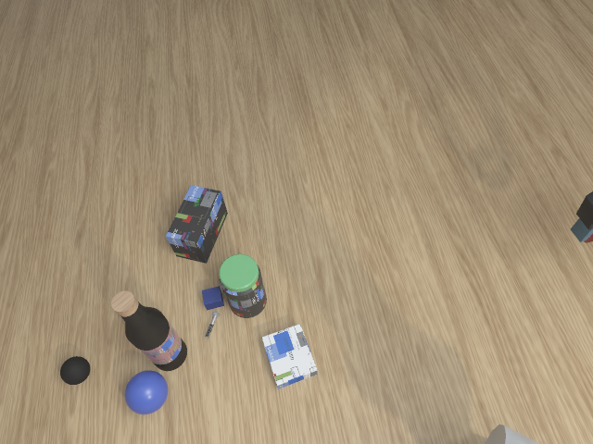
Compute the depth of the box at (x=197, y=224) in camera coordinates. (in centimeters) Just the number.
85.0
Can you tell me which is farther away, the spot at pixel (x=405, y=30) or the ball at (x=146, y=392)?
spot at pixel (x=405, y=30)
depth check: the bottle at (x=150, y=332) vs the spot at pixel (x=46, y=177), which is farther
spot at pixel (x=46, y=177)
